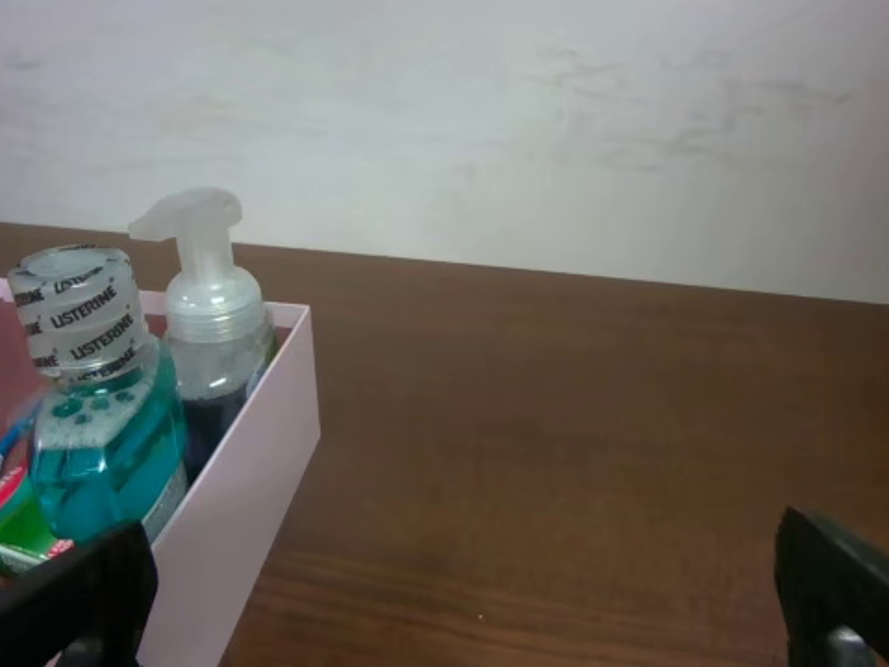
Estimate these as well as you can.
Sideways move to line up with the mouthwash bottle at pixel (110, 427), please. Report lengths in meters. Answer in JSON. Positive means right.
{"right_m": -0.096}
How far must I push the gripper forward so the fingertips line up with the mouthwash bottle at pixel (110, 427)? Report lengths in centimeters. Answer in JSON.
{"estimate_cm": 7.3}
